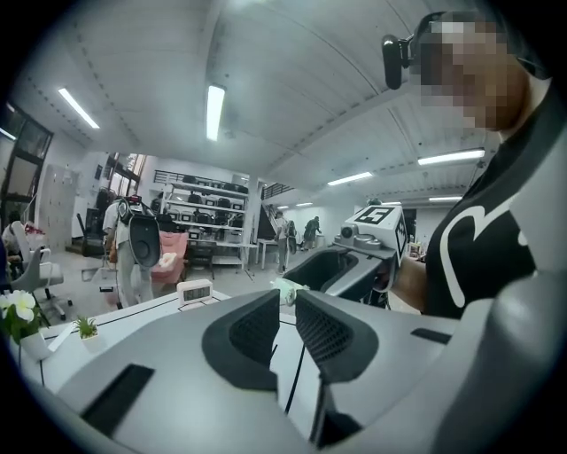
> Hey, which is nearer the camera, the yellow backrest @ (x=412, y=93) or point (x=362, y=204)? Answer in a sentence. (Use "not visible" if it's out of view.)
not visible
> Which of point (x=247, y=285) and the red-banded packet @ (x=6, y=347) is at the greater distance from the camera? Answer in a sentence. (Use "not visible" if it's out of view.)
not visible
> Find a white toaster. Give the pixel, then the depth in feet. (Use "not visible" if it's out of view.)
not visible
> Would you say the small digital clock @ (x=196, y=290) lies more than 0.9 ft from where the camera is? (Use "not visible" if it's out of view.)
Yes.
